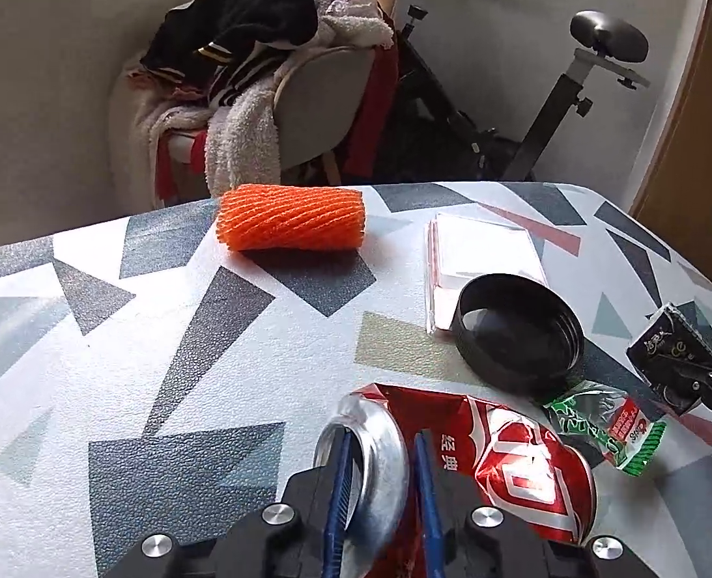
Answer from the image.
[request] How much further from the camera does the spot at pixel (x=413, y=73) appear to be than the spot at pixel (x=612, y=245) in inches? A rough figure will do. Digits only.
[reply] 24
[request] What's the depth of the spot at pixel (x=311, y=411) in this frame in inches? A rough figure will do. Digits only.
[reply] 8
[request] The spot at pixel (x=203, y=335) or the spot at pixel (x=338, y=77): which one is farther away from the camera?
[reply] spot at pixel (x=338, y=77)
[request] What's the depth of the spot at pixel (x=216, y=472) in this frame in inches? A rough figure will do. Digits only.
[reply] 7
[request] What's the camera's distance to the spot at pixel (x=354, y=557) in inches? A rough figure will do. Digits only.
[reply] 4
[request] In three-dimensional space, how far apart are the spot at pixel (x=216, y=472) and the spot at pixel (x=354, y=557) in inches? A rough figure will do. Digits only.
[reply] 5
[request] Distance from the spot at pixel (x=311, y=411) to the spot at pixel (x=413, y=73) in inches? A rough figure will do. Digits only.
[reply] 42
